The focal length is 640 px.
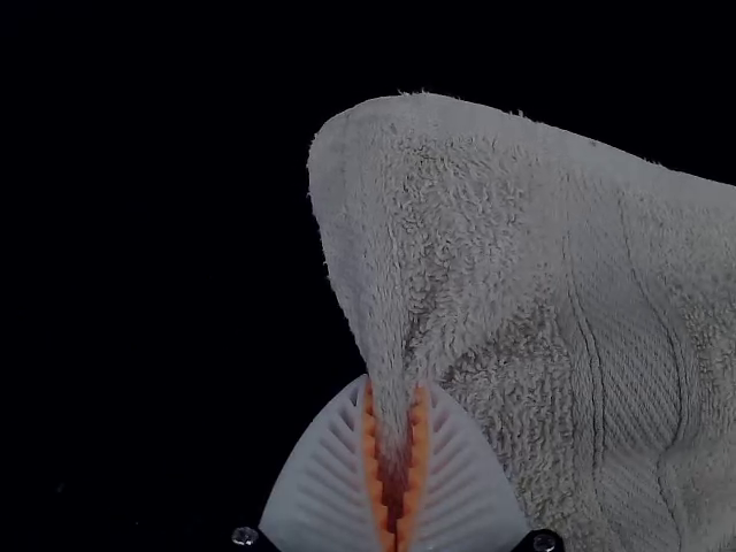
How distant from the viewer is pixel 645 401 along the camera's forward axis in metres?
0.150

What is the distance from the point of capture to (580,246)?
15.7 centimetres

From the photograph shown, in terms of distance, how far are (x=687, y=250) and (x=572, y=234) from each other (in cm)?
3.6

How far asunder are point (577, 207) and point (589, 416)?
0.054m

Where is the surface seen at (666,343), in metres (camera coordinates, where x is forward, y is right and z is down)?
(0.154, 0.070, 0.015)

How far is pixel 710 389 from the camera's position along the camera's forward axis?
0.153 m

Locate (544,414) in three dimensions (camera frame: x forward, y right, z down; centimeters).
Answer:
(14.7, 3.4, 3.1)

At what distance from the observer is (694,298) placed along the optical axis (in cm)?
15.8

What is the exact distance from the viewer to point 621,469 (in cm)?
14.7

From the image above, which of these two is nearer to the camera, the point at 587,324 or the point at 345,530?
the point at 345,530

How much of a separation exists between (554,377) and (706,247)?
0.061 meters

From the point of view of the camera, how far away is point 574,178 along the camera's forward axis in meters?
0.161

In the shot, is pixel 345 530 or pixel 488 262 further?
pixel 488 262

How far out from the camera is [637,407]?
15.0cm

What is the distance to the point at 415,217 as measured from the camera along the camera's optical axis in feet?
0.489

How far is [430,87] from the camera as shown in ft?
0.797

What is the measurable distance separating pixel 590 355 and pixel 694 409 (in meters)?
0.036

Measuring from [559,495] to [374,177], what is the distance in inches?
3.51

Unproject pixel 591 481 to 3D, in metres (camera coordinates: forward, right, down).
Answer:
(0.145, 0.047, 0.048)
